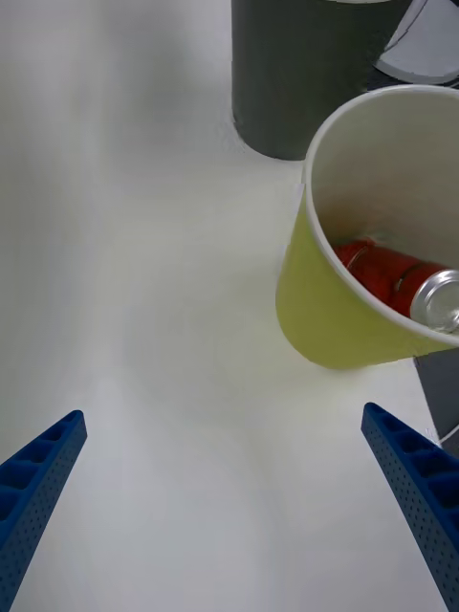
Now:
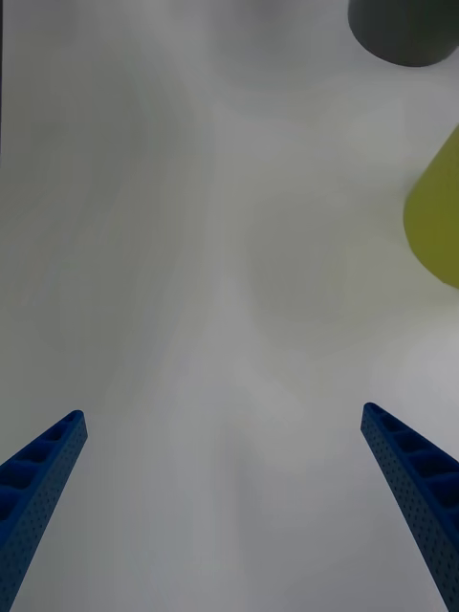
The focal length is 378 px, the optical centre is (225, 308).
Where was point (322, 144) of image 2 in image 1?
[203, 233]
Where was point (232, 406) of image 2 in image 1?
[105, 489]
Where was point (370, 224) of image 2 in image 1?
[244, 306]
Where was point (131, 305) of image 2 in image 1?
[13, 394]
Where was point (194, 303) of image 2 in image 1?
[74, 389]
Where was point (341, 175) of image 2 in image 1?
[219, 261]
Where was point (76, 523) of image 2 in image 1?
out of view
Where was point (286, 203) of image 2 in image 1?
[166, 289]
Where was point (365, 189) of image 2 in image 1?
[241, 274]
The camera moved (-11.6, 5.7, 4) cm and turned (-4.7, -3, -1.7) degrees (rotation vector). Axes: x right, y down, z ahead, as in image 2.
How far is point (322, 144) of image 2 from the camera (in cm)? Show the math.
In image 1: (203, 233)
Lens distortion: small
With the camera's turn undone = (203, 233) rotated by (4.7, 3, 1.7) degrees = (225, 200)
Parallax in x = 225 - 322 = -97 px
Pixels from centre = 225 - 225 = 0 px
Depth = (focal length * move right - pixels from centre * move ahead) / parallax = (378 * (-11.6) - 0 * 4) / (-97) = (-4384.8 - 0) / (-97) = -4384.8 / (-97) = 45.2 cm
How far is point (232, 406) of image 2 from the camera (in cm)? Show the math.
In image 1: (105, 489)
Lens distortion: small
With the camera's turn undone = (105, 489) rotated by (4.7, 3, 1.7) degrees = (126, 447)
Parallax in x = 126 - 232 = -106 px
Pixels from centre = 126 - 225 = -99 px
Depth = (focal length * move right - pixels from centre * move ahead) / parallax = (378 * (-11.6) - (-99) * 4) / (-106) = (-4384.8 - (-396)) / (-106) = -3988.8 / (-106) = 37.6 cm
